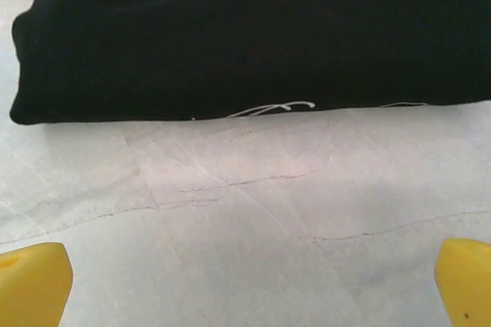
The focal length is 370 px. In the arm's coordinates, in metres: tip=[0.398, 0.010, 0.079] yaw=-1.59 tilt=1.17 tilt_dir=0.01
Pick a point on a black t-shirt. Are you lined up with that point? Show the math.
Black t-shirt: at (185, 18)
Where the gripper would land if it went straight down: (261, 322)
Error right in the image ≈ -0.035 m
Error up in the image ≈ 0.134 m
Image right, in the arm's axes = (cos(yaw), sin(yaw)) = (cos(-1.59), sin(-1.59)) = (-0.019, -1.000)
Image up, in the arm's axes = (-sin(yaw), cos(yaw)) = (1.000, -0.019)
Move = error right · image right + error up · image up = -0.035 · (-0.019, -1.000) + 0.134 · (1.000, -0.019) = (0.135, 0.032) m
Goal = tip + move = (0.398, 0.010) + (0.135, 0.032) = (0.533, 0.042) m
Length of the move = √(0.135² + 0.032²) = 0.139 m
Lined up (within 0.02 m)? 0.139 ≥ 0.02, so no
